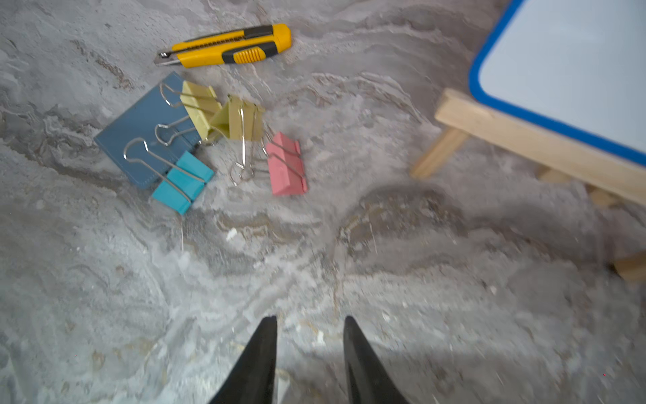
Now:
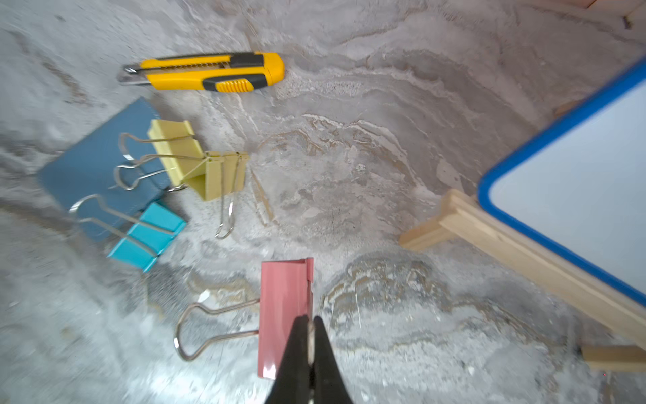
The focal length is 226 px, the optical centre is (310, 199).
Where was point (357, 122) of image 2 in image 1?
[360, 74]
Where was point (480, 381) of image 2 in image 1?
[505, 300]
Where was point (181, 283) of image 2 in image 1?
[211, 223]
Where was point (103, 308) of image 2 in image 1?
[148, 249]
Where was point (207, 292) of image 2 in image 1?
[234, 230]
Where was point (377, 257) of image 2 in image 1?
[388, 189]
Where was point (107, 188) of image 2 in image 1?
[149, 145]
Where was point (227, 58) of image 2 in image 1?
[242, 32]
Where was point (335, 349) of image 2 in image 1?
[354, 274]
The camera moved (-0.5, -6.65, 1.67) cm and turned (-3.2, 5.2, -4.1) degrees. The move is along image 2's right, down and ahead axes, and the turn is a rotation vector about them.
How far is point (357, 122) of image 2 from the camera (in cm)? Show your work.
Same point in image 1: (360, 74)
Lens distortion: small, but non-square pixels can throw off triangulation
Depth by eye ~ 23.3 cm
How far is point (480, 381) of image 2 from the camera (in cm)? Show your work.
Same point in image 1: (505, 300)
Lens distortion: small, but non-square pixels can throw off triangulation
Depth by eye ~ 19.5 cm
